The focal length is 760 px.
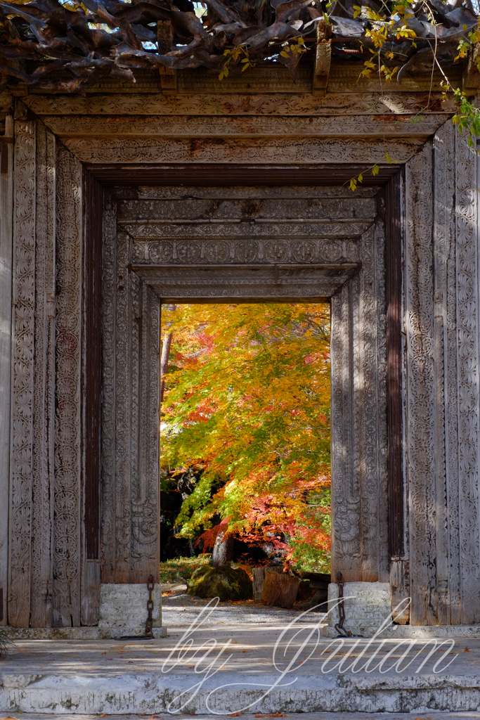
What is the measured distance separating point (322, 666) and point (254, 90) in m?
4.83

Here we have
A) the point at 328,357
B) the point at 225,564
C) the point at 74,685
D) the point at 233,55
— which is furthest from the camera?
the point at 225,564

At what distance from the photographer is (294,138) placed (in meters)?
6.94

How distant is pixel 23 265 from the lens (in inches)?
265

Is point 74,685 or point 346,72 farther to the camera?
point 346,72

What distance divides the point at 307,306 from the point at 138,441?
448 centimetres

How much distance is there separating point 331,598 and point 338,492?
944mm

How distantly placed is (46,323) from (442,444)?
366cm

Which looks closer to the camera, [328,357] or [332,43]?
[332,43]

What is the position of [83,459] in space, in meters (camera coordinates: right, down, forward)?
(-1.41, 0.89, 6.77)

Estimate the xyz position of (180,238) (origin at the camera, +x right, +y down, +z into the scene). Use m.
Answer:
(-0.57, -1.17, 7.24)

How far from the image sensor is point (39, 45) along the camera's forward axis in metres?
6.07

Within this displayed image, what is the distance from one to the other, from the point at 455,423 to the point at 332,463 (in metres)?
1.20

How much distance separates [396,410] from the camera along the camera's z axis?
6.83 meters

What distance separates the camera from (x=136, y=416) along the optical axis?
23.4 feet

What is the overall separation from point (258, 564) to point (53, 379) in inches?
351

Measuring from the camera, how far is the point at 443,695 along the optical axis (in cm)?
470

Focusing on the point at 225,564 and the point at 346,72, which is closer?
the point at 346,72

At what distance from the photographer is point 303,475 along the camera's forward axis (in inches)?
431

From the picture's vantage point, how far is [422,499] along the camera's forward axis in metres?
6.66

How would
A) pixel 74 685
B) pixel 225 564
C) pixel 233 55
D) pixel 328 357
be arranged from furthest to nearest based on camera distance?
pixel 225 564, pixel 328 357, pixel 233 55, pixel 74 685

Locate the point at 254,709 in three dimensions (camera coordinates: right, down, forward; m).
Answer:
(0.08, 2.11, 4.56)

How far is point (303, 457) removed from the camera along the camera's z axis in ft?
35.0
